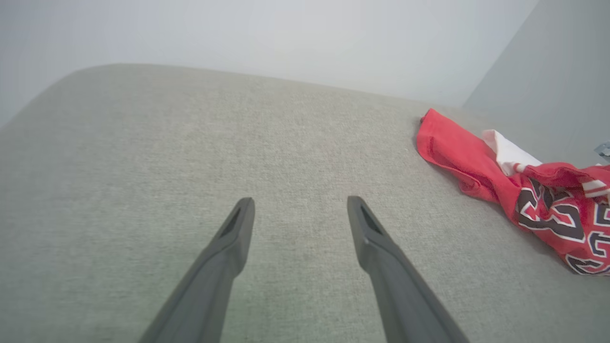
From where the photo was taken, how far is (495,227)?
23.5cm

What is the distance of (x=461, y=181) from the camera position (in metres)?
0.263

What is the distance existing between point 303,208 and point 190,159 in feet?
0.389

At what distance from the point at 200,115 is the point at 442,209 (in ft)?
0.938

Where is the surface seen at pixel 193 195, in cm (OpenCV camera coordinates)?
(-9.3, 2.6, 19.8)

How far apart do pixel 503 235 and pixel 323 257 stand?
0.196 metres

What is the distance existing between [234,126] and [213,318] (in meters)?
0.232

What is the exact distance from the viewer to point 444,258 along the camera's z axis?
0.659 feet

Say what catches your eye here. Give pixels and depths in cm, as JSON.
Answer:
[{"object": "garment", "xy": [520, 185], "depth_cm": 23.7}]

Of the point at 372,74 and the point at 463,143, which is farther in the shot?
the point at 372,74

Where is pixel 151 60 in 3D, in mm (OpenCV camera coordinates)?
(-321, -224, 487)

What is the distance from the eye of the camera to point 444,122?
31.4 cm

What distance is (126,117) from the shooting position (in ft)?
0.838

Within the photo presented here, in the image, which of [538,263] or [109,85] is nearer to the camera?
[538,263]

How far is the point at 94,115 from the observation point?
0.835 ft

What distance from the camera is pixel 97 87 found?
11.60 inches

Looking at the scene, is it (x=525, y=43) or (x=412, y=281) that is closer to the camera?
(x=412, y=281)

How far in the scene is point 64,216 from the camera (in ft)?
0.556
